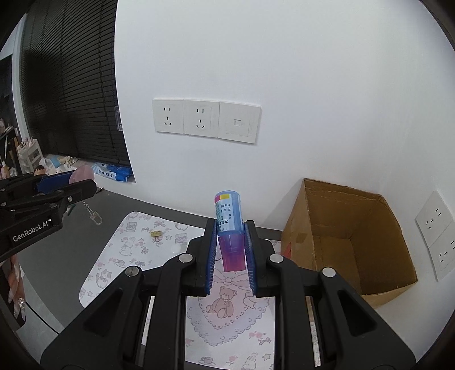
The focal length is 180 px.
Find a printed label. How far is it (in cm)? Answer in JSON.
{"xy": [229, 228], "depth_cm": 11.6}
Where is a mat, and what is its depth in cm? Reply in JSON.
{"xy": [227, 322], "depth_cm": 30.9}
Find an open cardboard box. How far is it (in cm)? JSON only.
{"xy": [341, 242], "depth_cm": 47.4}
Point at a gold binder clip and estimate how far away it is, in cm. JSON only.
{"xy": [155, 234], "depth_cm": 49.7}
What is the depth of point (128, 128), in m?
0.444
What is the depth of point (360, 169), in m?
0.361
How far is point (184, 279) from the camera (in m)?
0.067
